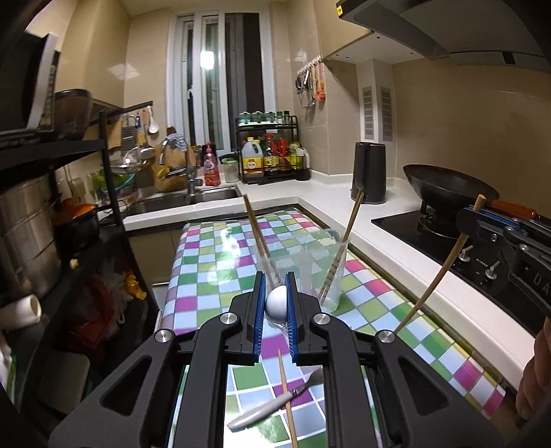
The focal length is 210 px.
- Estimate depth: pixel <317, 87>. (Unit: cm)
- 96.5 cm.
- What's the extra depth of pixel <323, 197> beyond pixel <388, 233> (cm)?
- 36.6 cm.
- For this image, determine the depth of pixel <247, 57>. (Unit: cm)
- 120.9 cm.
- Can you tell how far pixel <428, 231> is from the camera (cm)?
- 52.4 cm.
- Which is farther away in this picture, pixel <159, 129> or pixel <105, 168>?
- Pixel <159, 129>.
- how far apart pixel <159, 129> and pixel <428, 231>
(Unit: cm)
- 154.7 cm.
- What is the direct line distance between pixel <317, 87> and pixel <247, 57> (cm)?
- 70.2 cm.
